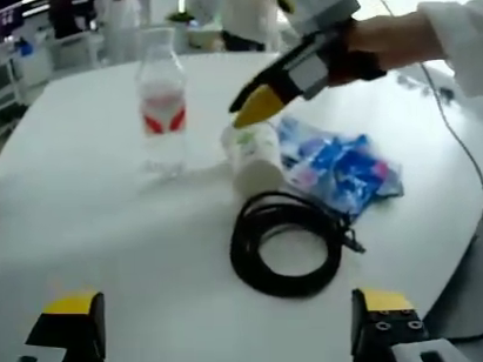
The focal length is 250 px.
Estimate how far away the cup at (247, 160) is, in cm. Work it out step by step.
Physical size ~ 5.2 cm
Endpoints: (230, 165), (278, 154)
Size in pixels = sqrt((278 - 230)**2 + (165 - 154)**2) = 49 px
Distance = focal length * physical size / size in pixels = 250 * 5.2 / 49 = 26.5 cm
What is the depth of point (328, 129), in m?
0.437
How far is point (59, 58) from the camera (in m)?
1.619
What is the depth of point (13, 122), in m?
2.045
